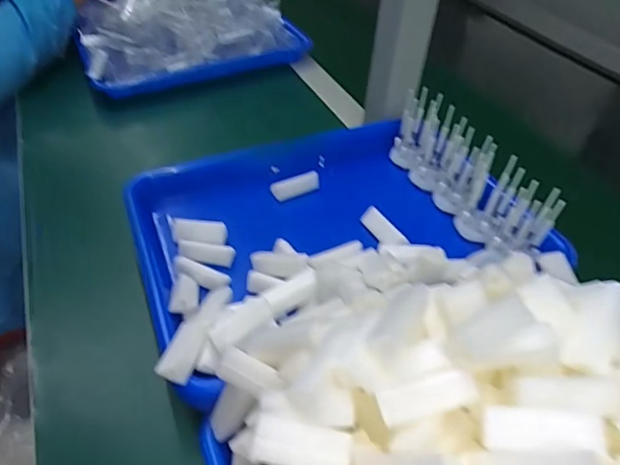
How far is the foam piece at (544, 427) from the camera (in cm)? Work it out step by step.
Edges: (482, 428), (604, 431)
Real span ≈ 5.1 cm
Span in pixels = √((604 - 482)² + (431 - 428)²) = 122 px
Focal length ≈ 470 px
Depth = focal length × real span / span in pixels = 470 × 5.1 / 122 = 19.6 cm
